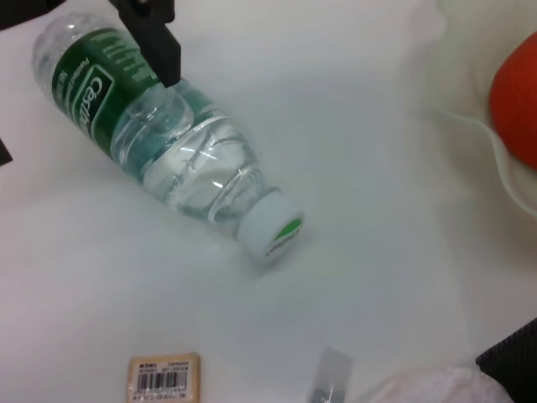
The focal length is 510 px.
<question>If a tape measure were stretched from the orange at <513, 92> to the bottle cap at <269, 227>, which way would it unroll in the image, right or left?</question>
<answer>Left.</answer>
<question>Suppose someone exchanges the positions of the orange at <513, 92> and the bottle cap at <269, 227>; where would the orange at <513, 92> sit relative to the bottle cap at <269, 227> in the photo, right or left?</question>
<answer>Left.</answer>
<question>In pixel coordinates with the origin at the top-left and y increasing downward, which has the smaller y value: the orange at <513, 92> or the bottle cap at <269, 227>?</question>
<answer>The orange.</answer>
